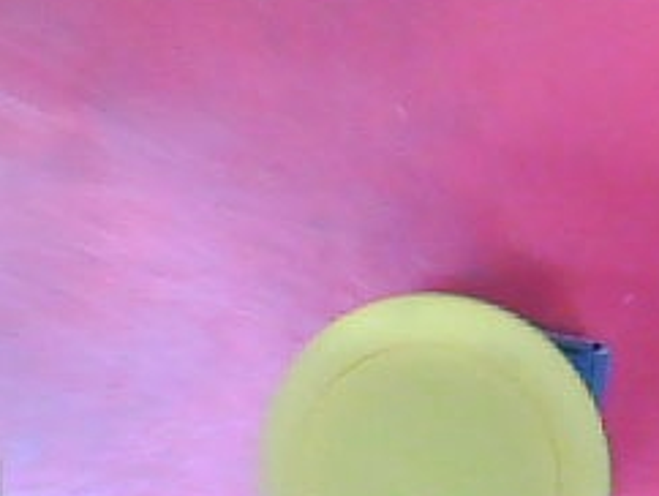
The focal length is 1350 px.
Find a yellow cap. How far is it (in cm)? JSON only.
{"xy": [439, 472], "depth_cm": 15.1}
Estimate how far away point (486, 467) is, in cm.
15.0
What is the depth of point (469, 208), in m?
0.229
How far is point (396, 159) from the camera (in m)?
0.231
